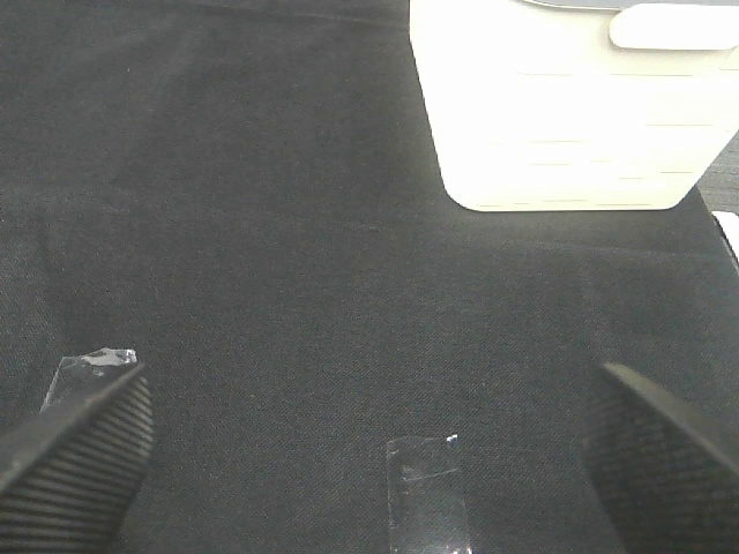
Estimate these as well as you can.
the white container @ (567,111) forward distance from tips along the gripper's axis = 26.4 cm
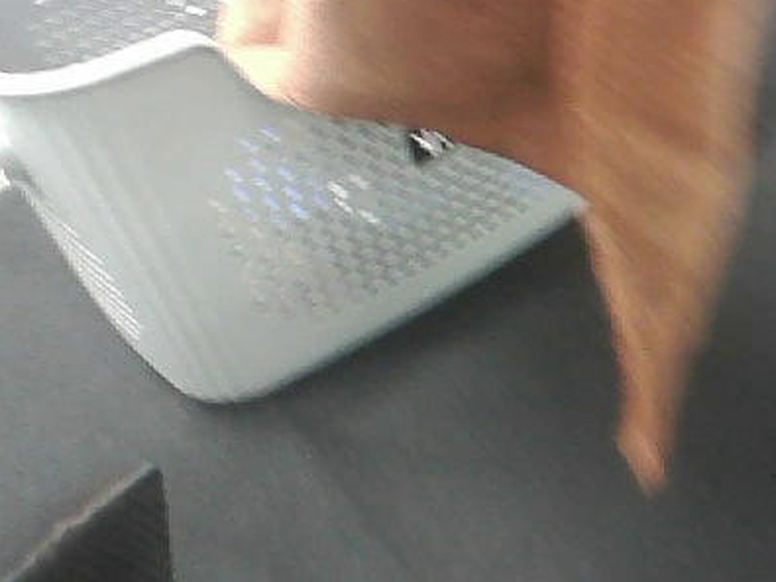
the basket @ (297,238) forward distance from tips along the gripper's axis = 23.9 cm
